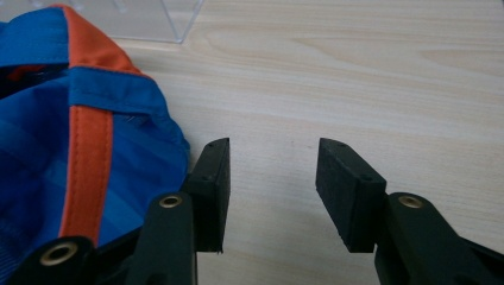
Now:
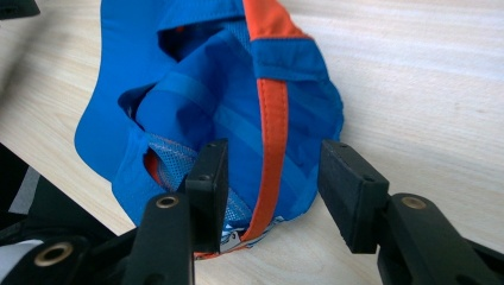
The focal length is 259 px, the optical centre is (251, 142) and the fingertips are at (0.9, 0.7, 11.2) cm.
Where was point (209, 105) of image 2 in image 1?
[35, 158]
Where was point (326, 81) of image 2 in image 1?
[165, 118]
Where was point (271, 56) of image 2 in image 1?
[94, 86]
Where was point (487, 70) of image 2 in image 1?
[309, 114]
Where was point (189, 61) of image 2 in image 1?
[7, 102]
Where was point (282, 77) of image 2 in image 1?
[106, 107]
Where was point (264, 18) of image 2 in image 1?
[92, 51]
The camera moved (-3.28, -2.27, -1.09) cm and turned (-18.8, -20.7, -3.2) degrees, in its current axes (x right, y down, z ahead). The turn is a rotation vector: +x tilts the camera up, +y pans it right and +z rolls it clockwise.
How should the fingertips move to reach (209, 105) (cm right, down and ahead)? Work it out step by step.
Same point in image 1: (35, 158)
Lens distortion: small
With the camera's turn undone = (35, 158) rotated by (18.8, 20.7, 3.2) degrees = (159, 68)
Disparity in x = 159 - 209 = -50 px
Pixels from centre = 159 - 251 = -92 px
Depth = (focal length × move right - pixels from centre × move ahead) / disparity = (259 × (-3.28) - (-92) × (-1.09)) / (-50) = (-849.52 - 100.28) / (-50) = -949.8 / (-50) = 19.0 cm
Right of the camera = (x - centre x) × depth / focal length = (209 - 251) × 19.0 / 259 = -3.1 cm
Down from the camera = (y - centre y) × depth / focal length = (105 - 142) × 19.0 / 259 = -2.7 cm
Offset = (right, down, depth) - fingertips = (-3.1, -2.7, 19.0) - (0.9, 0.7, 11.2) = (-4.0, -3.4, 7.8) cm
Would the fingertips close on that exact spot? no
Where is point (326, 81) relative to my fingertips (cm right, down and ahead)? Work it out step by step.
Same point in image 1: (165, 118)
Lens distortion: small
With the camera's turn undone = (165, 118) rotated by (18.8, 20.7, 3.2) degrees = (263, 27)
Disparity in x = 263 - 326 = -63 px
Pixels from centre = 263 - 251 = 12 px
Depth = (focal length × move right - pixels from centre × move ahead) / disparity = (259 × (-3.28) - 12 × (-1.09)) / (-63) = (-849.52 - (-13.08)) / (-63) = -836.44 / (-63) = 13.3 cm
Right of the camera = (x - centre x) × depth / focal length = (326 - 251) × 13.3 / 259 = 3.9 cm
Down from the camera = (y - centre y) × depth / focal length = (81 - 142) × 13.3 / 259 = -3.1 cm
Offset = (right, down, depth) - fingertips = (3.9, -3.1, 13.3) - (0.9, 0.7, 11.2) = (3.0, -3.8, 2.1) cm
Would the fingertips close on that exact spot? no
